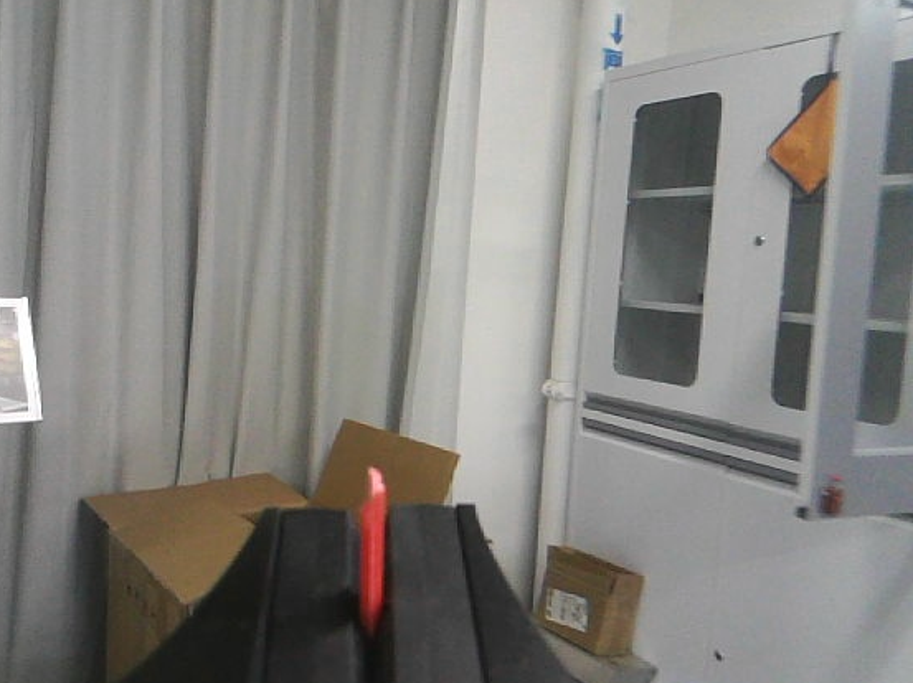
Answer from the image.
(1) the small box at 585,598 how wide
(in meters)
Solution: 0.222
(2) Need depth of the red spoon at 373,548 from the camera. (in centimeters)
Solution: 9.2
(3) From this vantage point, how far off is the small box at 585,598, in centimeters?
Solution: 188.4
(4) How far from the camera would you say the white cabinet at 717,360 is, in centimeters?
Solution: 170.6
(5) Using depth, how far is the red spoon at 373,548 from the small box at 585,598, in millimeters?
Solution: 1937
